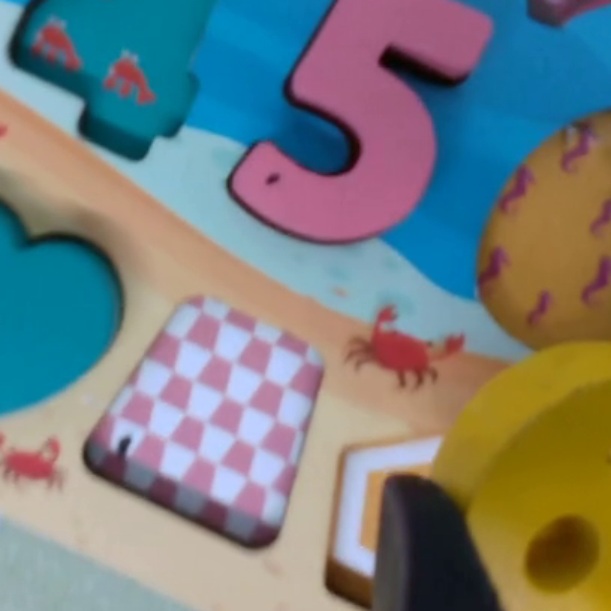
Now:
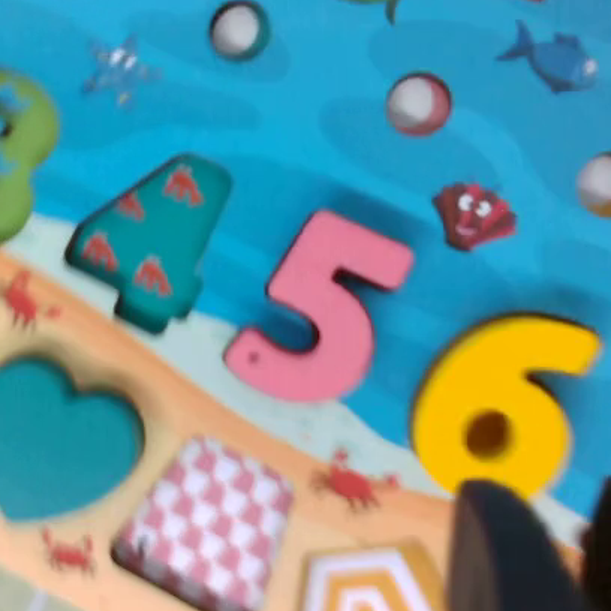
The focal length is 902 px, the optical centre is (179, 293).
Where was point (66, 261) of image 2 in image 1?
[11, 58]
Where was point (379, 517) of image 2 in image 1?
[437, 393]
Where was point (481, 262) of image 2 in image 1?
[575, 42]
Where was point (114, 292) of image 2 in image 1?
[78, 101]
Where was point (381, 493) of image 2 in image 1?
[439, 361]
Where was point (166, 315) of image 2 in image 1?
[150, 130]
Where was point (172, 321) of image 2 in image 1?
[158, 139]
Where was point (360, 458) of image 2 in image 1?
[412, 317]
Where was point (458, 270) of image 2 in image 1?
[546, 53]
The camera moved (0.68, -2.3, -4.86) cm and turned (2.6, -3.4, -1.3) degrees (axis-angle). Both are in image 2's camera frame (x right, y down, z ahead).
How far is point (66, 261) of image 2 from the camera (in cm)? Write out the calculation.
Same point in image 1: (11, 58)
Lens distortion: small
With the camera's turn undone = (11, 58) rotated by (-2.6, 3.4, 1.3) degrees = (72, 100)
Parallax in y = 100 - 261 = -161 px
Pixels from centre = 100 - 293 = -193 px
Depth = (focal length × move down - pixels from centre × move ahead) / parallax = (902 × (-2.3) - (-193) × (-4.86)) / (-161) = (-2074.6 - 937.98) / (-161) = -3012.58 / (-161) = 18.7 cm
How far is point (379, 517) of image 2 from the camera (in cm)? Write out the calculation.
Same point in image 1: (437, 393)
Lens distortion: small
With the camera's turn undone = (437, 393) rotated by (-2.6, 3.4, 1.3) degrees = (495, 444)
Parallax in x = 495 - 379 = 116 px
Pixels from centre = 495 - 179 = 316 px
Depth = (focal length × move right - pixels from centre × move ahead) / parallax = (902 × 0.68 - 316 × (-4.86)) / 116 = (613.36 - (-1535.76)) / 116 = 2149.12 / 116 = 18.5 cm
